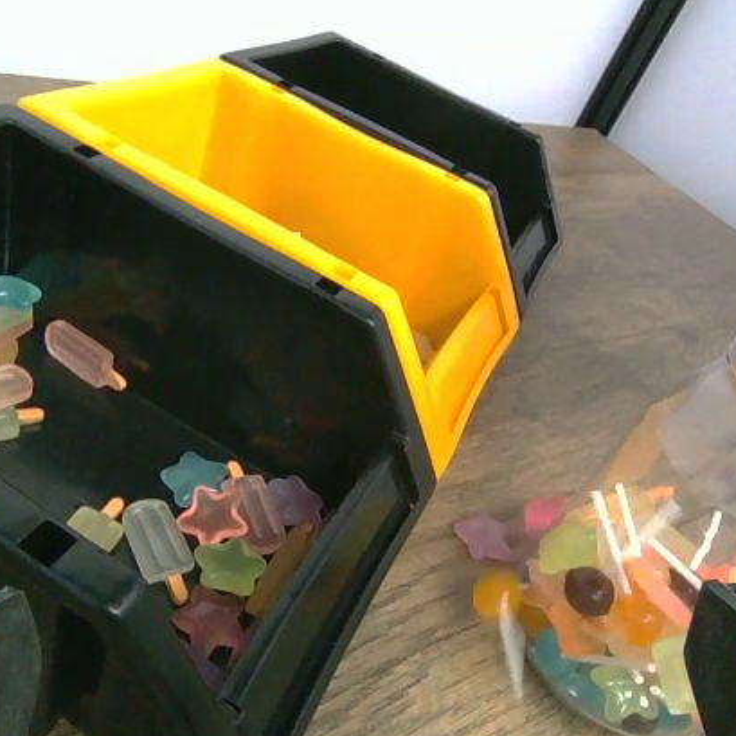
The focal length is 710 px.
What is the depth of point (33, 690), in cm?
9.5
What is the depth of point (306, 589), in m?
0.170
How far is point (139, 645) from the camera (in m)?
0.117
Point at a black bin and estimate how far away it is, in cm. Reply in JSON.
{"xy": [341, 78], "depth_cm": 41.4}
